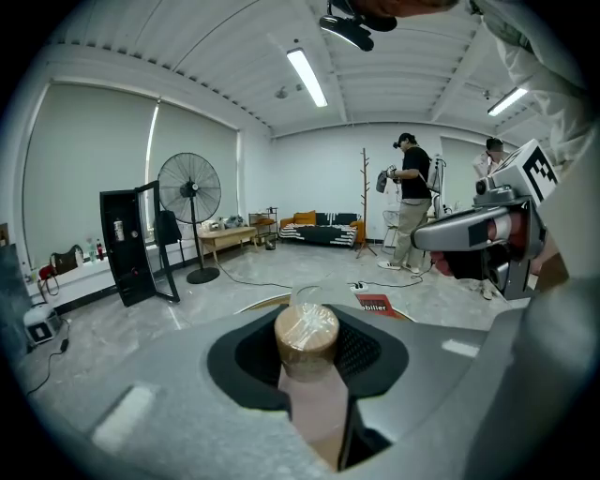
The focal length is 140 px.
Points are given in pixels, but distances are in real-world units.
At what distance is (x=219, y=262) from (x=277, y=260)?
2.835ft

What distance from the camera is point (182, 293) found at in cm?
109.8

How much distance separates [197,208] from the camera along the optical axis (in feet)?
4.448

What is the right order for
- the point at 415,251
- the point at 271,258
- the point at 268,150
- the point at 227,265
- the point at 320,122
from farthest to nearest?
1. the point at 268,150
2. the point at 320,122
3. the point at 271,258
4. the point at 227,265
5. the point at 415,251

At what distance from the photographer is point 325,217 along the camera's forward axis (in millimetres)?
3187

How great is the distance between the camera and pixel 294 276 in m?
1.591

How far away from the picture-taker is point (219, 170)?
89.75 inches

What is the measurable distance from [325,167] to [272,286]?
274.1cm

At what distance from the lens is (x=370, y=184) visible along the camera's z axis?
2704 millimetres

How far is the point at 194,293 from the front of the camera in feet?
3.711

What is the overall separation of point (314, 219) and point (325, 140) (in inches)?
73.29

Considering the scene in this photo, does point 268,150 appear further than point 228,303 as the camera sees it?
Yes

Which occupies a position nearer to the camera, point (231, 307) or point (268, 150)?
point (231, 307)

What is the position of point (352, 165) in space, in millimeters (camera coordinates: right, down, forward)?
(1056, -1560, 2752)

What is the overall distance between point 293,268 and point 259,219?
1720 millimetres

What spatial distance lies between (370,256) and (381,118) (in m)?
2.851

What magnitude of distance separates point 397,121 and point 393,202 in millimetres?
1754

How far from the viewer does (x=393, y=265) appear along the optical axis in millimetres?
1683

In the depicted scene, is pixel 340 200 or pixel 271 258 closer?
pixel 271 258

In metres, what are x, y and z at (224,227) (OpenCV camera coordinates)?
(-1.419, -0.198, 2.384)

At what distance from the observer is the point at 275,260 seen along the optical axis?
82.24 inches

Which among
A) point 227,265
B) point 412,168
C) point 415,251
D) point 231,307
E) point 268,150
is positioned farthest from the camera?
point 268,150

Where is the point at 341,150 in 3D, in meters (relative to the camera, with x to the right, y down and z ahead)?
(0.853, -1.921, 2.754)
